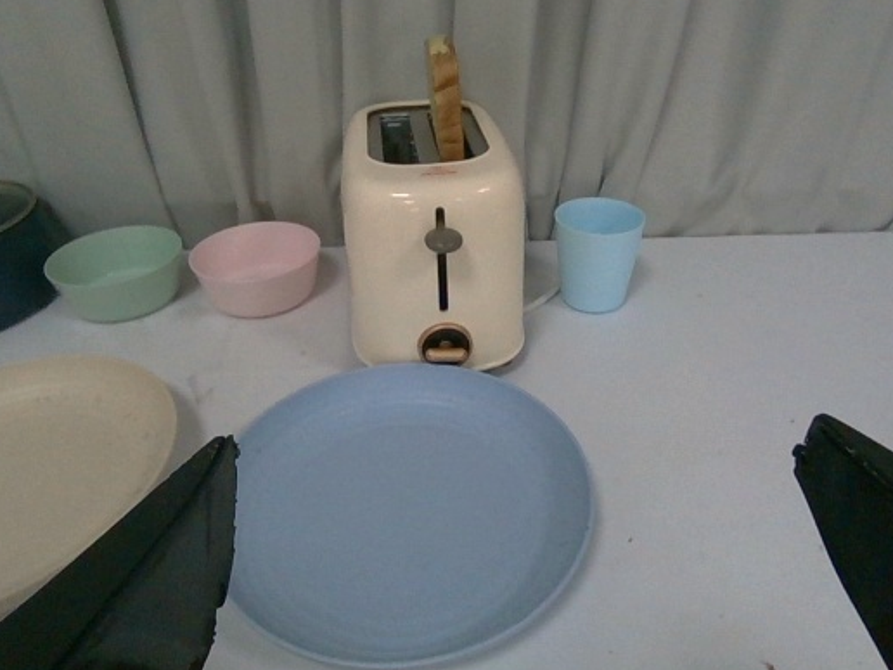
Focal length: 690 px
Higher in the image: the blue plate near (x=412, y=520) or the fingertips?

In the image, the fingertips appear higher than the blue plate near (x=412, y=520).

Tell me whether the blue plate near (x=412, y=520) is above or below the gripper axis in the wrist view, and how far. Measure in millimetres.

Moving 260mm down aligns it.

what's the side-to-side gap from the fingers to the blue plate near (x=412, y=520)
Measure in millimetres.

Looks like 22mm left.

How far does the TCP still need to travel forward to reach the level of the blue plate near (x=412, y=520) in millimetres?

Looks like 212mm.

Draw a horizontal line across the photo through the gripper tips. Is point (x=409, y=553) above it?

No.

